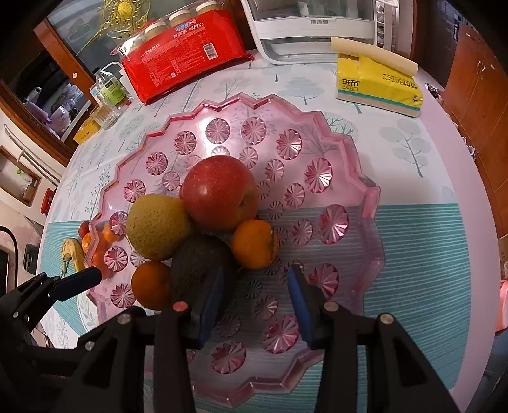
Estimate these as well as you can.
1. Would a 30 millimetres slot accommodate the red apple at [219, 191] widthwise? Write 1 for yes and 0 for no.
0
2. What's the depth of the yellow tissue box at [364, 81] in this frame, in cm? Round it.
18 centimetres
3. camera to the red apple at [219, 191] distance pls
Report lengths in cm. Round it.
14 centimetres
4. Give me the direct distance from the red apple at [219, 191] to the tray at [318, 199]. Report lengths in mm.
77 millimetres
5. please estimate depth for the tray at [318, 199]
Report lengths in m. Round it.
0.15 metres
